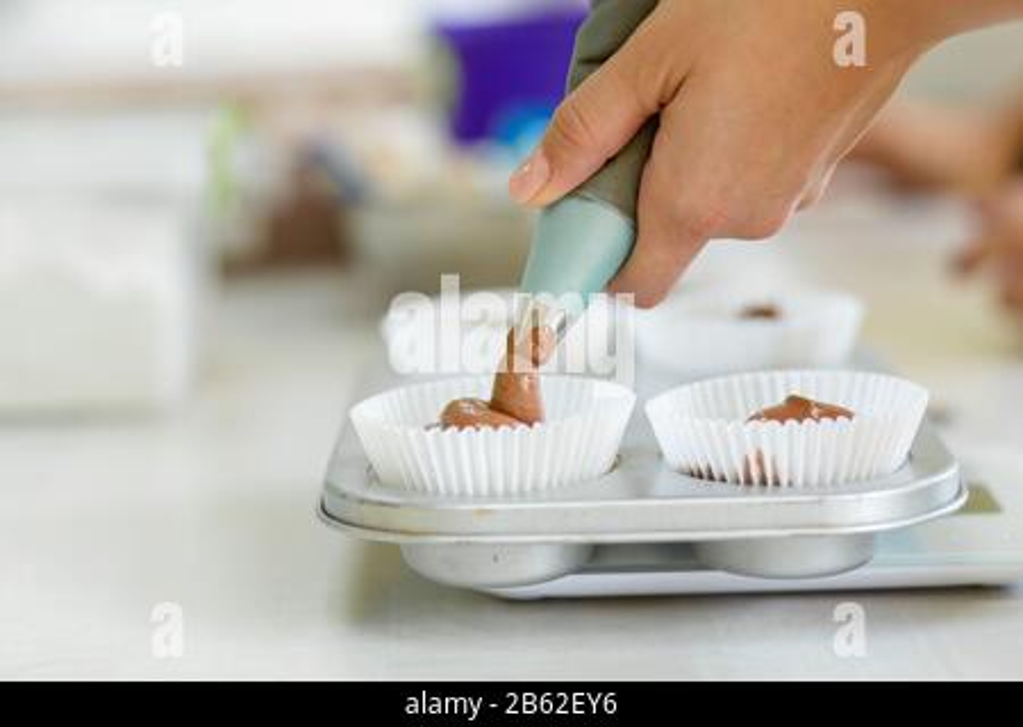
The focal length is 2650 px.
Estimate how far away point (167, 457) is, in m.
0.985
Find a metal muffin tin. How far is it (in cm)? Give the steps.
Position in the image: (639, 519)
Endpoints: (330, 523), (962, 500)
Size in the image = sqrt((962 - 330)^2 + (523 - 500)^2) = 632 px
Actual size: about 17.5 cm
Depth = focal length * actual size / size in the image = 2650 * 17.5 / 632 = 73.4 cm
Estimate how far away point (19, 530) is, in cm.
88.5
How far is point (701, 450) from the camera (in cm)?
74.8
